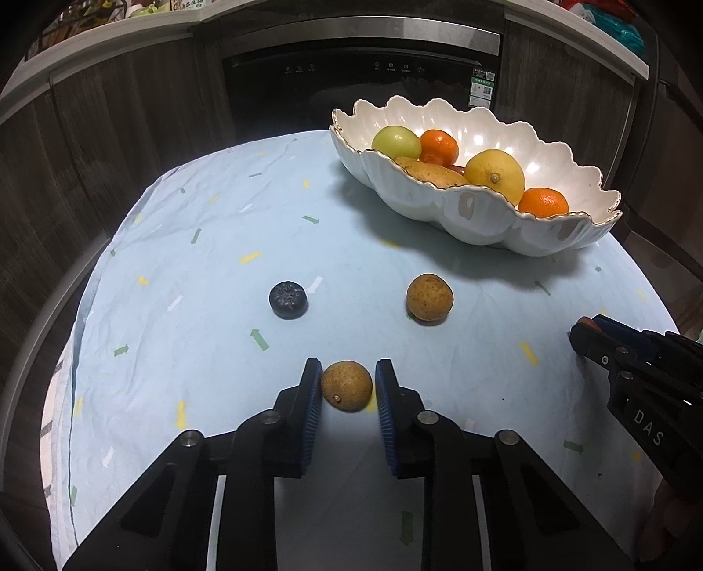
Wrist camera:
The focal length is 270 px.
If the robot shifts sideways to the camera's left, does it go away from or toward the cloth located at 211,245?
Toward.
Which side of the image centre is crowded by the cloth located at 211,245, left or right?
Left.
